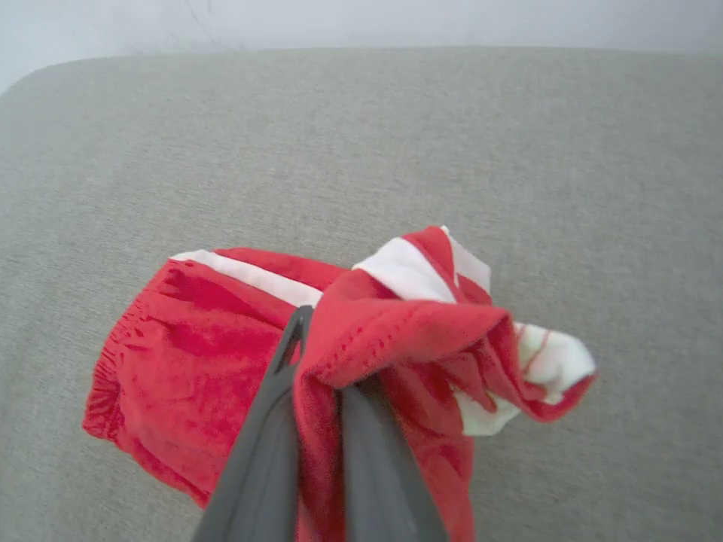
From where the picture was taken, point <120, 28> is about 0.558 m away.
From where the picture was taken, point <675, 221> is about 0.211 m away.
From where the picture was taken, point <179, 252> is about 0.242 m away.
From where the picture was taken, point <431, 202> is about 0.237 m away.
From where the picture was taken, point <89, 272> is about 0.244 m away.
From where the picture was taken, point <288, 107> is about 0.308 m away.
